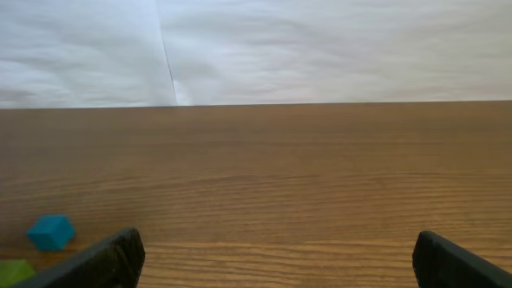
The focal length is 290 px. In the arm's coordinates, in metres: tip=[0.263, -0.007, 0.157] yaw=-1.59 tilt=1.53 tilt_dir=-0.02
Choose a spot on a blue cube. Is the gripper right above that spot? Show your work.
Blue cube: at (51, 232)
Spot straight below the gripper: below the image
Error right in the image ≈ -0.246 m
Error up in the image ≈ 0.142 m
Image right, in the arm's axes = (cos(yaw), sin(yaw)) = (cos(-1.59), sin(-1.59)) = (-0.019, -1.000)
Image up, in the arm's axes = (-sin(yaw), cos(yaw)) = (1.000, -0.019)
Move = error right * image right + error up * image up = -0.246 * (-0.019, -1.000) + 0.142 * (1.000, -0.019) = (0.147, 0.243) m
New position = tip + move = (0.263, -0.007) + (0.147, 0.243) = (0.410, 0.236) m
Distance to move = sqrt(0.147^2 + 0.243^2) = 0.284 m
Lined up (within 0.02 m)? 0.284 >= 0.02, so no
